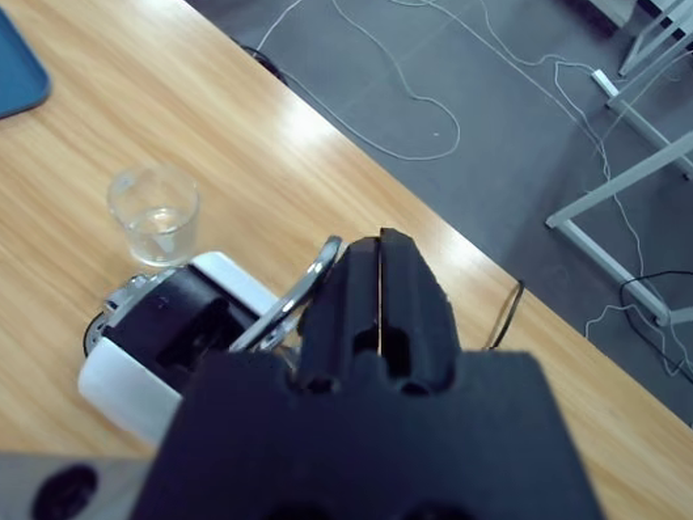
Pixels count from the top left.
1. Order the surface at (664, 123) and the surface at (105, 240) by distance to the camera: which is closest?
surface at (105, 240)
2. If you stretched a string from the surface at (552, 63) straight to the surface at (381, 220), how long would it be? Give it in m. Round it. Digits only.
2.5
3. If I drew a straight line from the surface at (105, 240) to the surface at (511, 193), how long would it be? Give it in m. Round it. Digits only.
1.7
